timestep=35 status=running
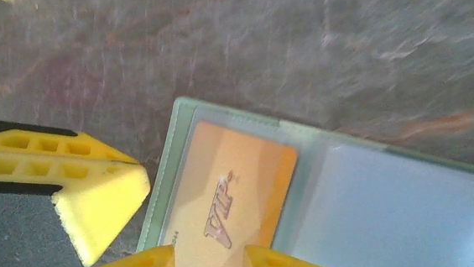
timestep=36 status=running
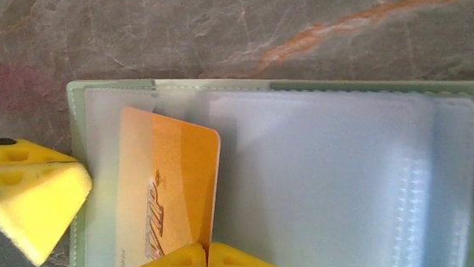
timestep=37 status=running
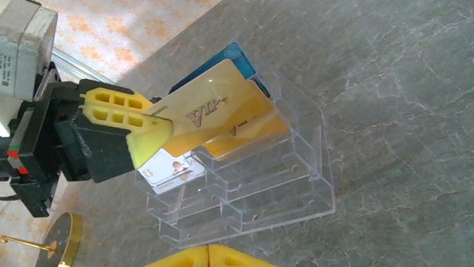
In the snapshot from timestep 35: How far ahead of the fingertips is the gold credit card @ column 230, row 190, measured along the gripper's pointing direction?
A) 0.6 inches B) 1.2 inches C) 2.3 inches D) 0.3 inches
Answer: C) 2.3 inches
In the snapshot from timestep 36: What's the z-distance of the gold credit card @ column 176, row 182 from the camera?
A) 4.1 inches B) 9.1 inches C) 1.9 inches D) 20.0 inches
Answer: A) 4.1 inches
